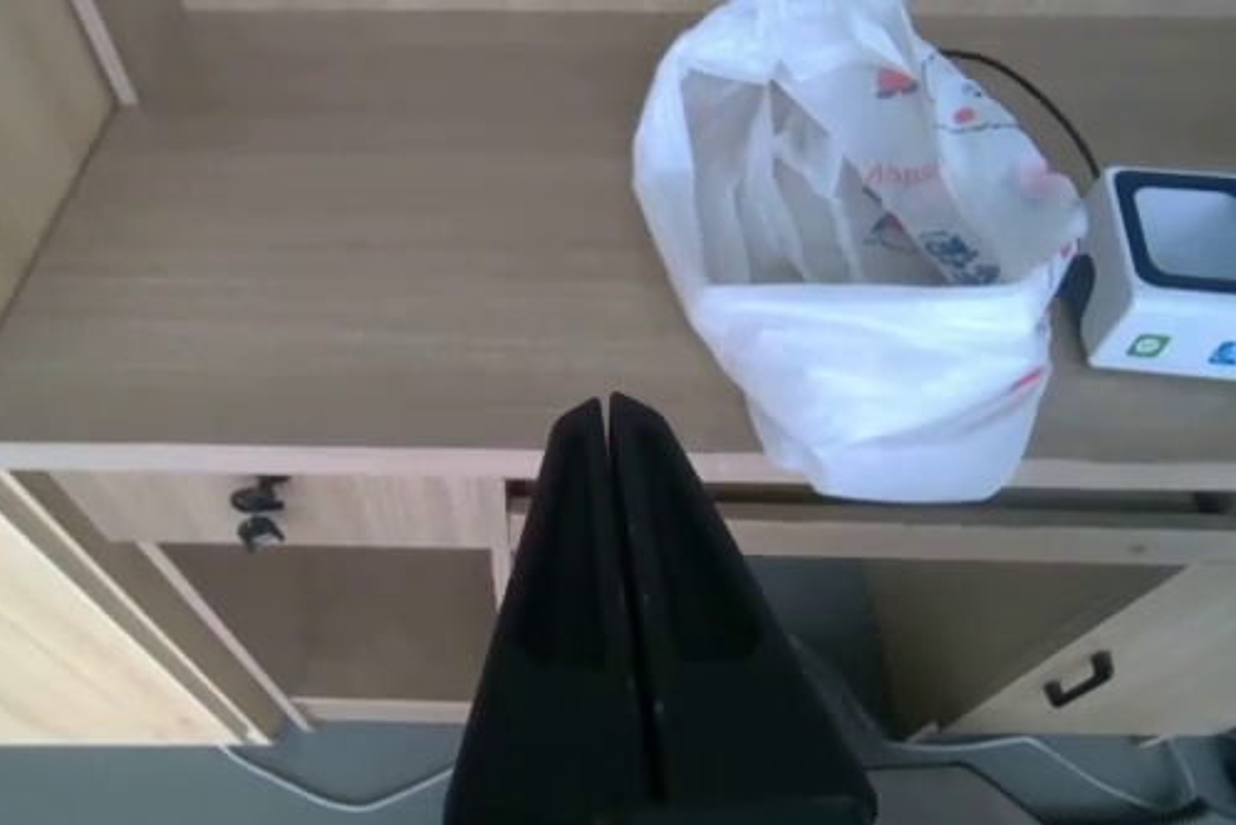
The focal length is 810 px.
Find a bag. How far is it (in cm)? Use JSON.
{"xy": [860, 236], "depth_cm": 55.1}
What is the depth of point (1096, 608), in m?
0.688
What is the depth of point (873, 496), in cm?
42.3
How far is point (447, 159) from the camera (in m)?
0.606
